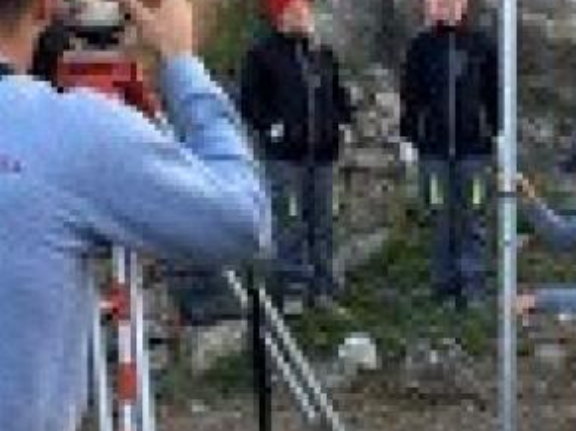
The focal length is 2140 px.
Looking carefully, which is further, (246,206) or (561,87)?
(561,87)

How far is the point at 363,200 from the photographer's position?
47.2 feet

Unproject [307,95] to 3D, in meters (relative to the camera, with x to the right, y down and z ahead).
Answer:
(0.12, -0.69, 12.34)

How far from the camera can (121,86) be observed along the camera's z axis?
13.2 ft

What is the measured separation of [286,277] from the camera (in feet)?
41.2

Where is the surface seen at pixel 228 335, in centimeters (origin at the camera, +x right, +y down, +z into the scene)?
(-33, 66, 1184)

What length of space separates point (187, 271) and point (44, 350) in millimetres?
931

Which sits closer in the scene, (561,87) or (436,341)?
(436,341)

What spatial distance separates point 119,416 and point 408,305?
8.76 meters

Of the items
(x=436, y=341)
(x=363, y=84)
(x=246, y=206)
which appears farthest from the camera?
(x=363, y=84)

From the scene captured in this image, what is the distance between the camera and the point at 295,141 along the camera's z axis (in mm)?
12439

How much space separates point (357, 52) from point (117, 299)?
1186 centimetres

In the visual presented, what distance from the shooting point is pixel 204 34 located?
54.3 ft

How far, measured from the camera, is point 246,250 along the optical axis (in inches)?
139

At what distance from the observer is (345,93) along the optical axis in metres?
12.9

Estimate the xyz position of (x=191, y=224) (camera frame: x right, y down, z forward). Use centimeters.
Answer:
(-15, 1, 342)

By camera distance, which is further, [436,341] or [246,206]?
[436,341]

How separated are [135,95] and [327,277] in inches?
344

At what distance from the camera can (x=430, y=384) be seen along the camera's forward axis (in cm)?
1170

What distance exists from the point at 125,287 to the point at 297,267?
8707 mm

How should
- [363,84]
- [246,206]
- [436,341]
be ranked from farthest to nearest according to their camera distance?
[363,84], [436,341], [246,206]

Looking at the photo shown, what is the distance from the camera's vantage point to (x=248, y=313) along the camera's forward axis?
472cm

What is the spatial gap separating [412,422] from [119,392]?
7.27 meters
